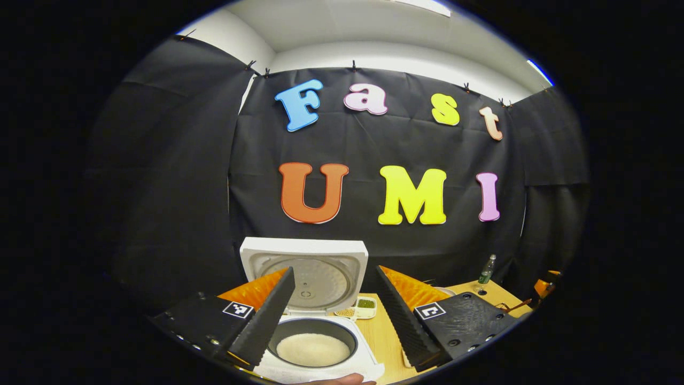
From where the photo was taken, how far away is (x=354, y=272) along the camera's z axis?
1.013 ft

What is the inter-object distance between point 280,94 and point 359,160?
0.695m

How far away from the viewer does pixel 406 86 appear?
31.14 inches

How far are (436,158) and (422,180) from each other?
0.563 feet

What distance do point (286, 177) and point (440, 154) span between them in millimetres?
806

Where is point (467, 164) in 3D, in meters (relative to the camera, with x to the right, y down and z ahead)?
(0.699, -0.198, 0.753)

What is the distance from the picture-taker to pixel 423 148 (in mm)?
779

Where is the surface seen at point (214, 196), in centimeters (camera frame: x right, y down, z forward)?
(-62.8, 0.5, 66.8)

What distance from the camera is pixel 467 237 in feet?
2.404

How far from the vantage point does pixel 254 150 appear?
0.800 meters

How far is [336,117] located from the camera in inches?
31.82

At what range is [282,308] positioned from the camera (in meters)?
0.098

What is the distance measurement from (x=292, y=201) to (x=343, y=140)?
41.4 cm

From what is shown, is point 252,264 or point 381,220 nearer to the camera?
point 252,264

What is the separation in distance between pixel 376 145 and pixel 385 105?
291mm

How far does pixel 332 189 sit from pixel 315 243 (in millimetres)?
514

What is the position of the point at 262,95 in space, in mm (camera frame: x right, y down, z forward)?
(-510, -719, 822)

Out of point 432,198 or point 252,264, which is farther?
point 432,198

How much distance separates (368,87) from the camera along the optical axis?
2.646 ft

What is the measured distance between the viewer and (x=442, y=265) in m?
0.733
